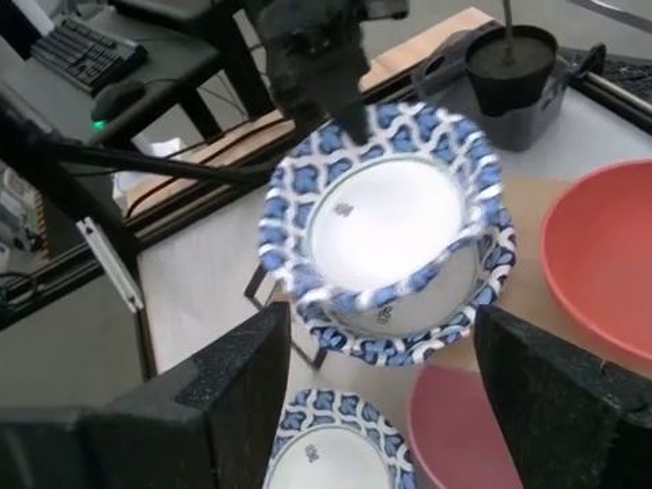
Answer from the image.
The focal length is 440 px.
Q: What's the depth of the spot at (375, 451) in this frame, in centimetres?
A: Looks like 43.8 cm.
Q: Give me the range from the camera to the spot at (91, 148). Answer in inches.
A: I'd say 22.8 in.
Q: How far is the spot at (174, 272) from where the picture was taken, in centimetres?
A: I'd estimate 69.8 cm.
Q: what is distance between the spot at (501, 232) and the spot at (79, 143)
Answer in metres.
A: They're about 0.531 m apart.
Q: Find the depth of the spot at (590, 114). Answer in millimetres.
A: Its depth is about 623 mm.
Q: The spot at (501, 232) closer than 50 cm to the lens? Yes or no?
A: Yes.
